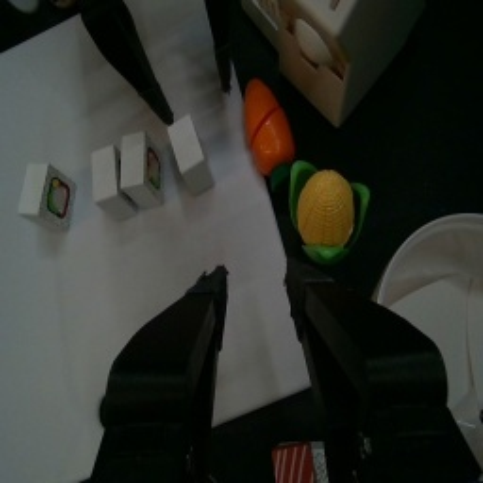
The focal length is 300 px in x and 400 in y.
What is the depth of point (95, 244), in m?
0.281
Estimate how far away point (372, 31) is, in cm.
21.3
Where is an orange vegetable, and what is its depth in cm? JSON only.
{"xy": [266, 129], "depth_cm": 25.1}
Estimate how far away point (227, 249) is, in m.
0.263
